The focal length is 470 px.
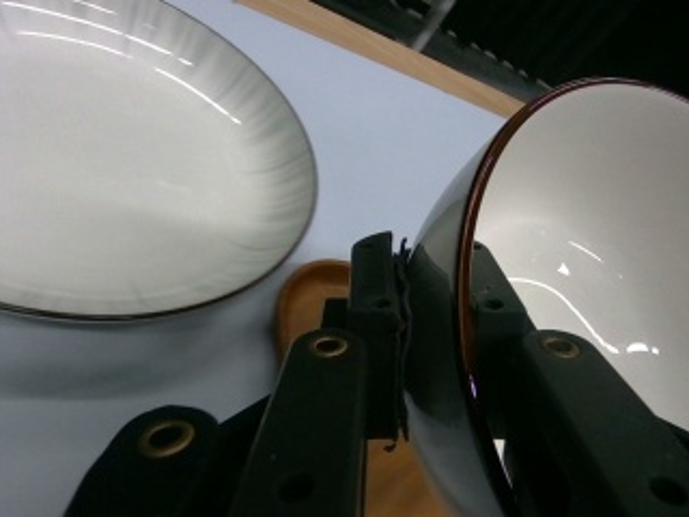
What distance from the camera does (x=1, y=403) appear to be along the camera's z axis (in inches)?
5.83

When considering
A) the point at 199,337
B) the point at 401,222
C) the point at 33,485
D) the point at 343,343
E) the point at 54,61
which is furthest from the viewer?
the point at 401,222

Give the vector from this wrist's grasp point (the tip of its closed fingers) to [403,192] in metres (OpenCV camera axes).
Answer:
(0.023, -0.051, 0.196)

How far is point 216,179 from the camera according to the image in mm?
229

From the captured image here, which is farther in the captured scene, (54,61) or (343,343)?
(54,61)

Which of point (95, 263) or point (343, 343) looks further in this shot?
point (95, 263)

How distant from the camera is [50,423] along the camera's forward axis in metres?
0.151

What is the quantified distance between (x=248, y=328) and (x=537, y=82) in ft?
8.957

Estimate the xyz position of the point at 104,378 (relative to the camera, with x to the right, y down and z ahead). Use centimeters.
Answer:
(-8.2, 4.1, 16.5)

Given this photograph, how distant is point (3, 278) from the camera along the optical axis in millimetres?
156

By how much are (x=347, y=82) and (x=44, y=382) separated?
276 mm

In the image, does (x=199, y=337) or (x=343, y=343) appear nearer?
(x=343, y=343)

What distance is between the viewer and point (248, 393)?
0.185 metres

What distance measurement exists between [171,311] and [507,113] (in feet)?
1.586

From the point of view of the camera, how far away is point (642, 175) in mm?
147

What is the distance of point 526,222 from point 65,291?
6.28 inches

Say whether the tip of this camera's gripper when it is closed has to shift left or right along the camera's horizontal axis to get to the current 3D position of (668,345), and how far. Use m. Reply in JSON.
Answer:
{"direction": "right", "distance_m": 0.101}

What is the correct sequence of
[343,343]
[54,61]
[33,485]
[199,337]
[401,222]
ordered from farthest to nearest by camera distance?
[401,222]
[54,61]
[199,337]
[33,485]
[343,343]

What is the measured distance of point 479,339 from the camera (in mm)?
75

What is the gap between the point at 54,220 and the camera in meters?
0.182

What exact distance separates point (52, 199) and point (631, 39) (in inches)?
93.25

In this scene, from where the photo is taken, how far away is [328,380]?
0.064 metres

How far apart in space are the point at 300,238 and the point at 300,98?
0.147 metres

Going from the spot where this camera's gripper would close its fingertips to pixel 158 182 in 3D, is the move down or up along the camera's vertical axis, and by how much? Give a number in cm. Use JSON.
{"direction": "up", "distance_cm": 4.2}

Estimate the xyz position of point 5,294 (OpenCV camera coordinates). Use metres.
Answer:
(-0.100, 0.011, 0.144)

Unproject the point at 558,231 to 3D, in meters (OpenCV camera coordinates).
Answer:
(0.076, -0.010, 0.161)

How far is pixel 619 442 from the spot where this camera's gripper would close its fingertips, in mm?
65
